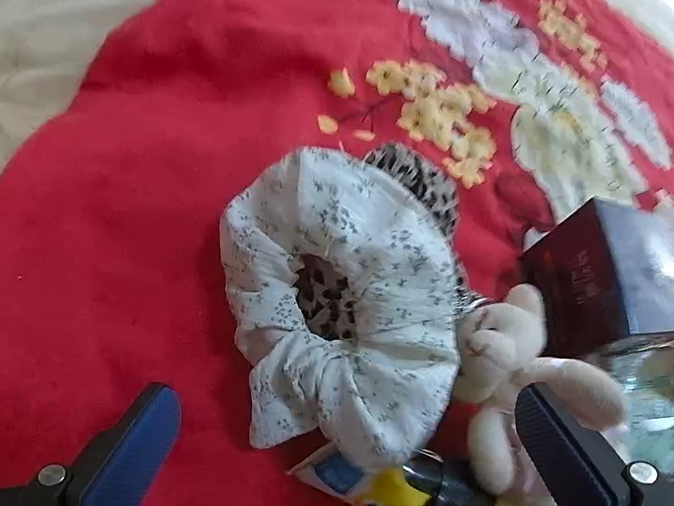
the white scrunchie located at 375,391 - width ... 7.5 centimetres
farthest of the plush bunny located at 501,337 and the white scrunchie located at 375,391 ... The plush bunny
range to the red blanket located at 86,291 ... 14.3 centimetres
